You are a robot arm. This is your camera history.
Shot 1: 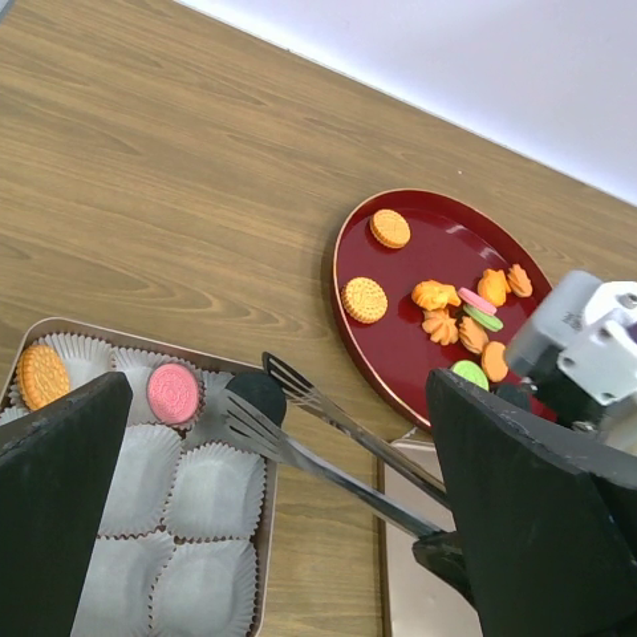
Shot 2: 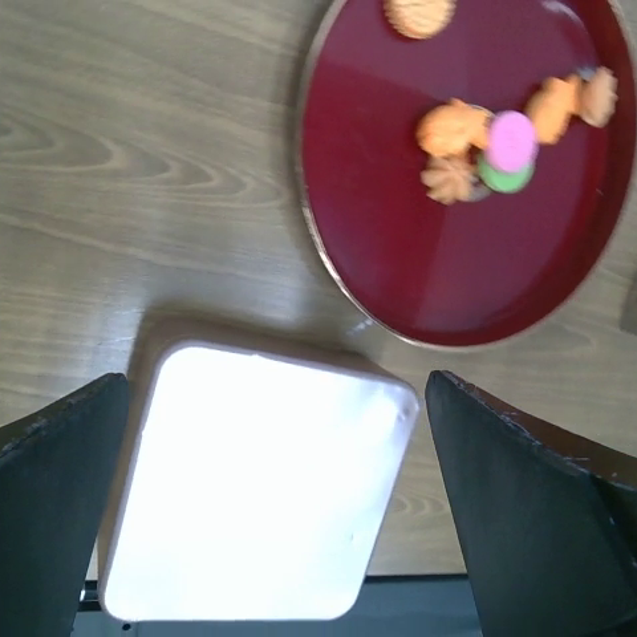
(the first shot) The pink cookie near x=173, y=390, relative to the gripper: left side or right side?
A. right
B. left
B

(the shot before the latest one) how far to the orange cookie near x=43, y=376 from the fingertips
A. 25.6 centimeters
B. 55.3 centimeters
A

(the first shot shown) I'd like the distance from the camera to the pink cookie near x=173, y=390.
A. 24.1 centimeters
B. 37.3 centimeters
B

